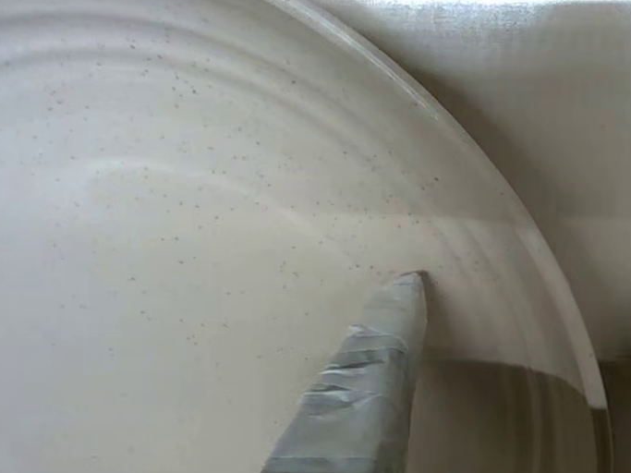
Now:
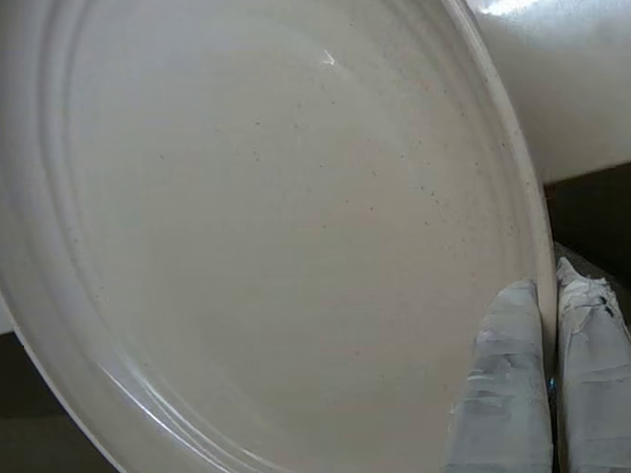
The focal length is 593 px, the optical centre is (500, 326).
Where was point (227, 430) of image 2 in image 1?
out of view
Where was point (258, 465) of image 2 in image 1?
out of view
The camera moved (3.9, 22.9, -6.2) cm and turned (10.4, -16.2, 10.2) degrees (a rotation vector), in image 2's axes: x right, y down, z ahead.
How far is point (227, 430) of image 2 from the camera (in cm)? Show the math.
Match in image 1: out of view, so can't triangulate
Estimated depth ~ 19.2 cm
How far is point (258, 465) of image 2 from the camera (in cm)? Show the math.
Match in image 1: out of view, so can't triangulate
Estimated depth ~ 19.3 cm
